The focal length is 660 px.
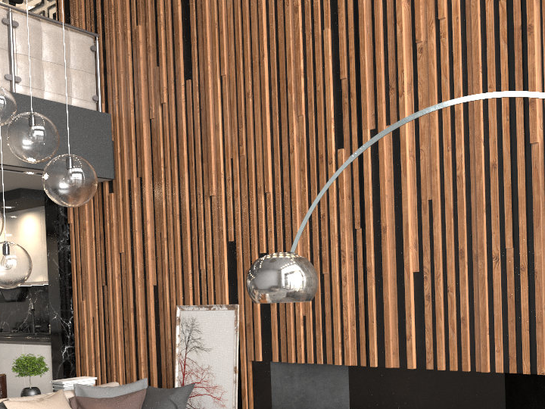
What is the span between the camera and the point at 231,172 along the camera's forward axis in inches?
214

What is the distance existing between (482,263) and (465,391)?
105 centimetres

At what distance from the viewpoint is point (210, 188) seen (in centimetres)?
551

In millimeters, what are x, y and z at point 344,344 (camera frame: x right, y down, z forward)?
(505, 973, 4550)

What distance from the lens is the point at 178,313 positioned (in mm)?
5660

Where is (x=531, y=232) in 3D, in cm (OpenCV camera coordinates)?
(151, 16, 380)

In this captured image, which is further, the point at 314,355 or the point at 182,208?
the point at 182,208

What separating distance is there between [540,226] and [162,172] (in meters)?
3.34

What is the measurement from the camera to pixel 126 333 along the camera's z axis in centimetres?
616

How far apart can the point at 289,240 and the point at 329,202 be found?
455mm

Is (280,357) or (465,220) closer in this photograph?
(465,220)

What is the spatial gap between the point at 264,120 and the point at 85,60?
85.0 inches

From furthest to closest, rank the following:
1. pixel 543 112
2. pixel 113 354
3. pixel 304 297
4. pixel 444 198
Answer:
pixel 113 354 → pixel 444 198 → pixel 543 112 → pixel 304 297

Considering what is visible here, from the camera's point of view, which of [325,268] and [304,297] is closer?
[304,297]

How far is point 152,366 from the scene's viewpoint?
5847 millimetres

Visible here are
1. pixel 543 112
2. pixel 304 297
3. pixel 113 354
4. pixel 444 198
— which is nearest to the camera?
pixel 304 297

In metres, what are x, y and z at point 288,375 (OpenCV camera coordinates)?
(0.12, 1.32, 5.03)

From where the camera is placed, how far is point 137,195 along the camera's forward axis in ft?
20.2

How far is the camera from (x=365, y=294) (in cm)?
451

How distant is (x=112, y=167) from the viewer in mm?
6396

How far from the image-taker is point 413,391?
15.3 ft

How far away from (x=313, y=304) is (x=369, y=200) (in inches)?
34.4

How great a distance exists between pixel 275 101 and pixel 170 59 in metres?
1.27
